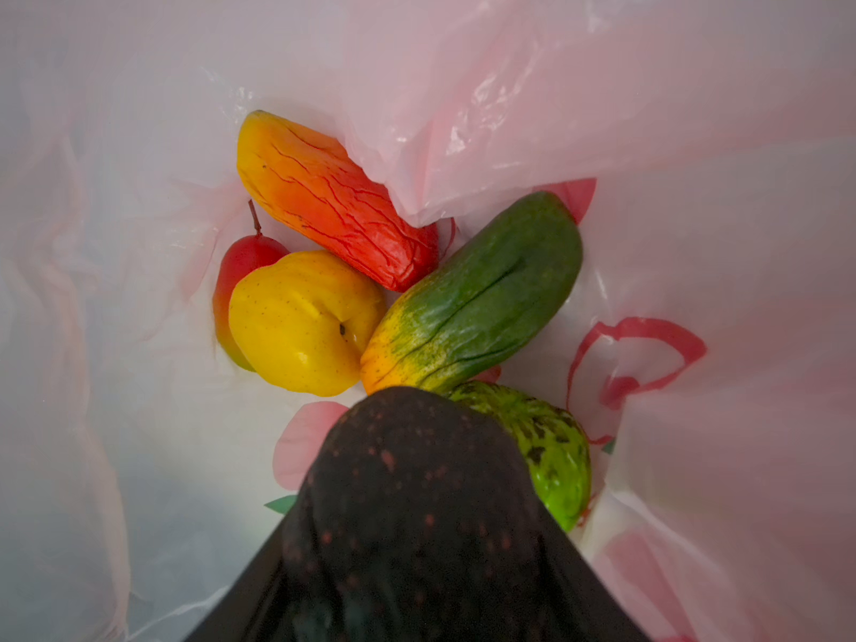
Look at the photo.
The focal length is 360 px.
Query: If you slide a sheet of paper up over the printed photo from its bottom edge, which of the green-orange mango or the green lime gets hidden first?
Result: The green lime
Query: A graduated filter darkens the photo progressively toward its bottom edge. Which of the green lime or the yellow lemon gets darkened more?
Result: The green lime
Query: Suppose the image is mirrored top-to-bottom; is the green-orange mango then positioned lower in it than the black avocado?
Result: Yes
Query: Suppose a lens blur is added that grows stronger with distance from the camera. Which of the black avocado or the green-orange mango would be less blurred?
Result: The black avocado
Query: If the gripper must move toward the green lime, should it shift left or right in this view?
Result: Right
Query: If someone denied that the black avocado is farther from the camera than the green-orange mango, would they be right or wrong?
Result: Right
